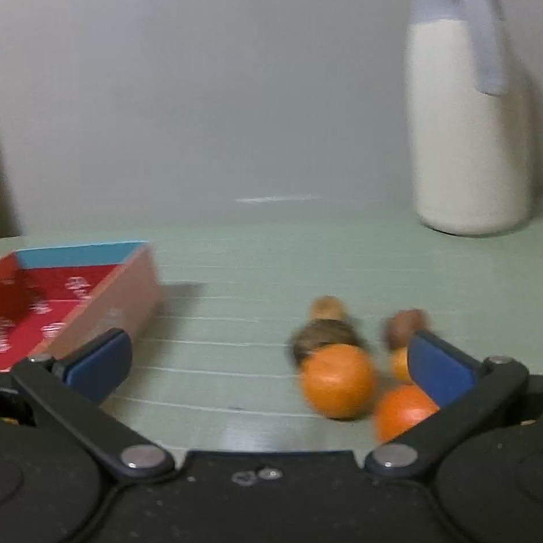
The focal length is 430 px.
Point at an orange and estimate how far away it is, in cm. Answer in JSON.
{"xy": [337, 375], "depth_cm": 19.8}
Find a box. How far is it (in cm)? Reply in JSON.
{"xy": [50, 299], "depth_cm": 39.4}
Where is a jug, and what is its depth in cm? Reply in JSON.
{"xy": [464, 90], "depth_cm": 34.1}
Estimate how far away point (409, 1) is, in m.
0.443
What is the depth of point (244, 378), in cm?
25.7
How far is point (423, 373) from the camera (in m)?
0.117
